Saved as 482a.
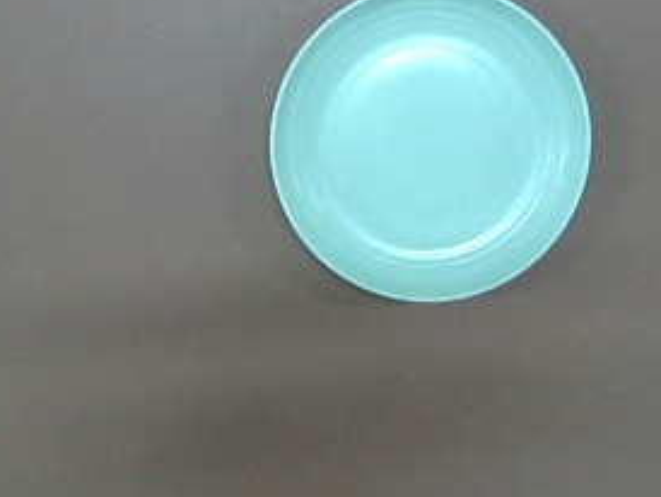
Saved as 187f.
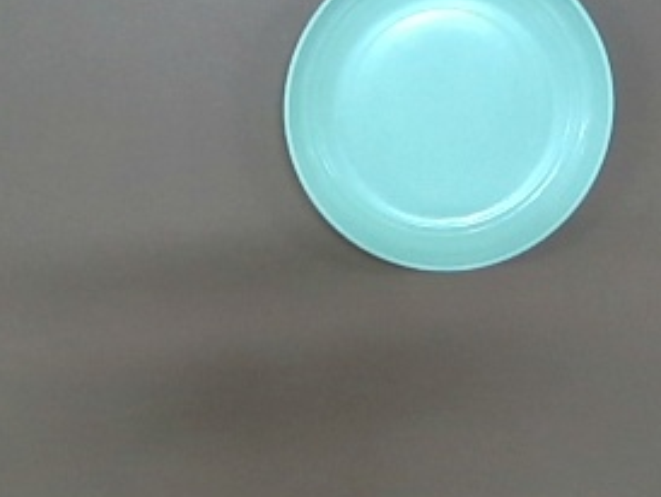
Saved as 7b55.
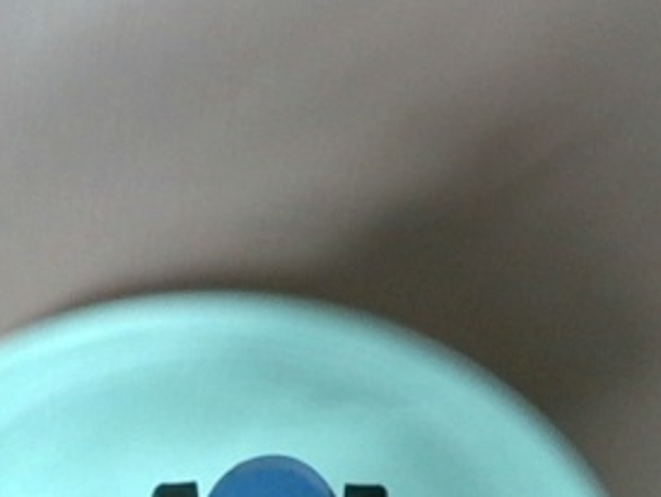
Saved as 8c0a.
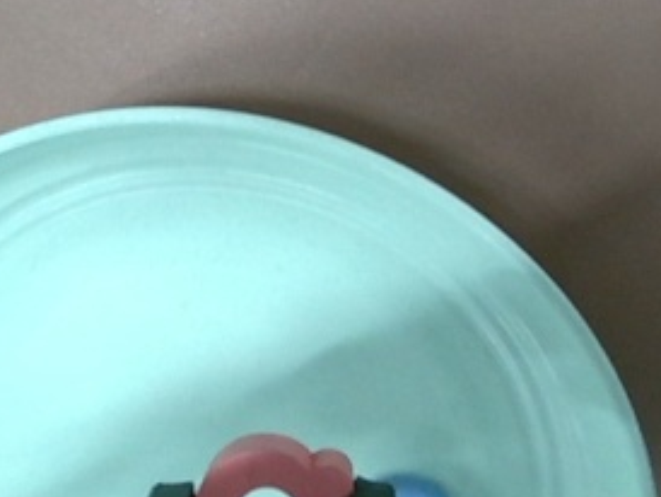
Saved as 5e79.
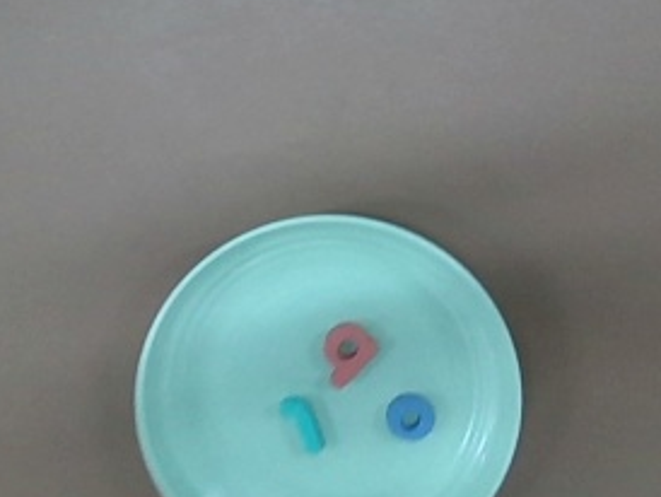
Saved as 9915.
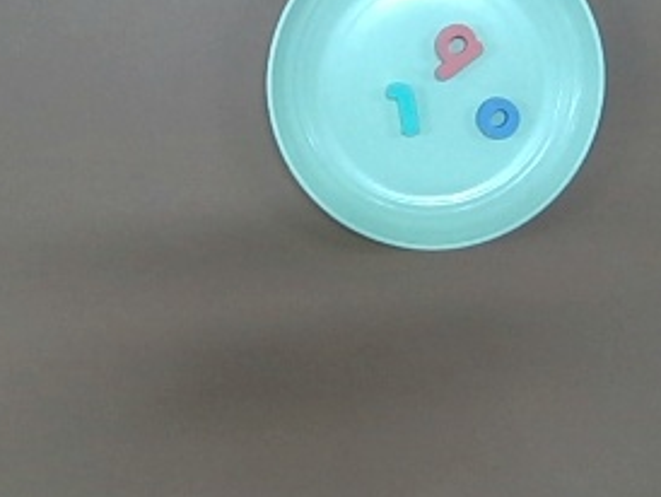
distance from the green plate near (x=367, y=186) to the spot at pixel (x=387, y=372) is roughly 126 mm
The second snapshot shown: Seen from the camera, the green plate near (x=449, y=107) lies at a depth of 573 mm.
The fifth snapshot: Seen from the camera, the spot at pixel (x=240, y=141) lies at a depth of 485 mm.
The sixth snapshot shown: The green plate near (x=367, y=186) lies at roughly 570 mm from the camera.
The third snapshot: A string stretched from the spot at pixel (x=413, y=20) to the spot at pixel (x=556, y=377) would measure 92 mm.
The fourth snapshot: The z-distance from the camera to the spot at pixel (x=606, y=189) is 200 mm.
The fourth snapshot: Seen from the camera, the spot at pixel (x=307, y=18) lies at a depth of 195 mm.
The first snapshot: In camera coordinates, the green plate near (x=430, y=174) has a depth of 594 mm.
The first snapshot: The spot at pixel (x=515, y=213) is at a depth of 596 mm.
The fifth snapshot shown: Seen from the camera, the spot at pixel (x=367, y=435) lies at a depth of 509 mm.
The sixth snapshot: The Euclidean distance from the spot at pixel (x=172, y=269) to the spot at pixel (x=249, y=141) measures 96 mm.
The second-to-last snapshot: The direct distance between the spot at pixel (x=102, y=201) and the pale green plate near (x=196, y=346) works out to 91 mm.
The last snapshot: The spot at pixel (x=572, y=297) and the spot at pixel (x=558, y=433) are 92 mm apart.
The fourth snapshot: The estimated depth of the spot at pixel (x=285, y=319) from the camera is 207 mm.
